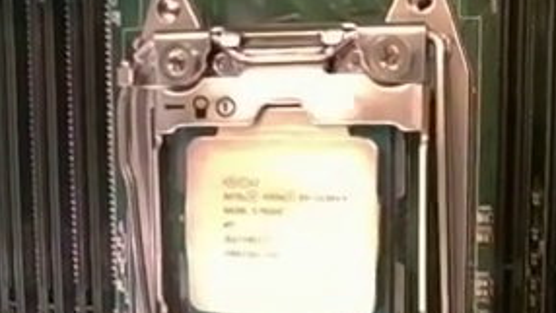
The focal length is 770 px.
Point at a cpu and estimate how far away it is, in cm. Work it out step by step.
Position in the image: (280, 228)
Opposite edges: (185, 235), (378, 235)
Apparent size = 378 - 185 = 193 px
True size ≈ 4.2 cm
Distance = focal length × true size / apparent size = 770 × 4.2 / 193 = 16.8 cm
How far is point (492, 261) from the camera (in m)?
0.16
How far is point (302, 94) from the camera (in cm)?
15.6
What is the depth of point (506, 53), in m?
0.15
